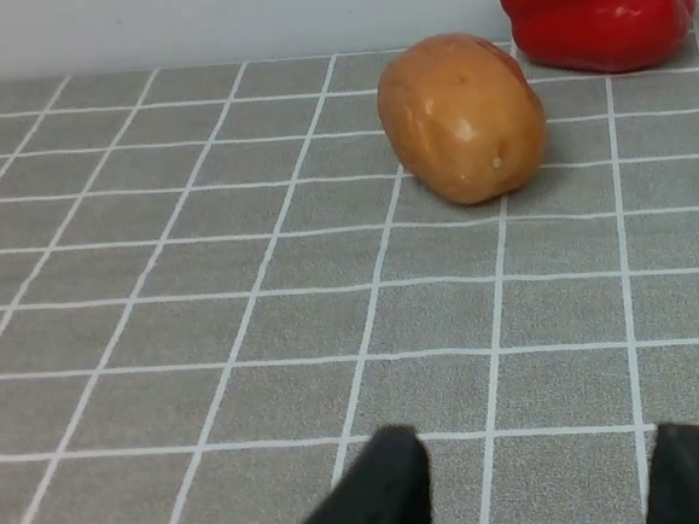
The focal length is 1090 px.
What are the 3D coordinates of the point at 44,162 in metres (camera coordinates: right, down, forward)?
(-0.140, -0.047, 0.535)

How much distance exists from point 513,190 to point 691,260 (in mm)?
87

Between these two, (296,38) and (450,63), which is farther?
(296,38)

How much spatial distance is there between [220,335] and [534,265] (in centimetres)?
11.6

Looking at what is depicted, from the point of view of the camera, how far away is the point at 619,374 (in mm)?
345

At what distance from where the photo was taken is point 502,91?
0.416 m

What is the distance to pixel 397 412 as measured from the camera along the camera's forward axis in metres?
0.351

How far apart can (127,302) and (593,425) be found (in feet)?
0.618

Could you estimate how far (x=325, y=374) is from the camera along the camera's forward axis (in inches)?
14.64

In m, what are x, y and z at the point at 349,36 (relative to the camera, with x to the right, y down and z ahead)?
(0.000, -0.122, 0.594)

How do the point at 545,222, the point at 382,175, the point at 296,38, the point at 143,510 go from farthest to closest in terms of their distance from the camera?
the point at 296,38, the point at 382,175, the point at 545,222, the point at 143,510

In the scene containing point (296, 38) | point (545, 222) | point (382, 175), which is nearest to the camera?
point (545, 222)

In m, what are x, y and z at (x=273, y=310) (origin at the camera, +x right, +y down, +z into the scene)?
(-0.027, 0.018, 0.406)

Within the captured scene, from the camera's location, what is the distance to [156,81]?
0.593m

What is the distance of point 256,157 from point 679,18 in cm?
20.6

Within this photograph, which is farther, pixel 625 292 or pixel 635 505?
pixel 625 292

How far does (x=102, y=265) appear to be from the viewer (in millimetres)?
452

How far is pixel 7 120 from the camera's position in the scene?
1.901 ft

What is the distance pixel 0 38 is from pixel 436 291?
336 mm

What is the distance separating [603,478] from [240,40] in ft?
1.209

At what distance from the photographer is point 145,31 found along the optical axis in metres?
0.607

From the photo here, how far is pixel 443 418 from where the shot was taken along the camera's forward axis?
0.345 metres
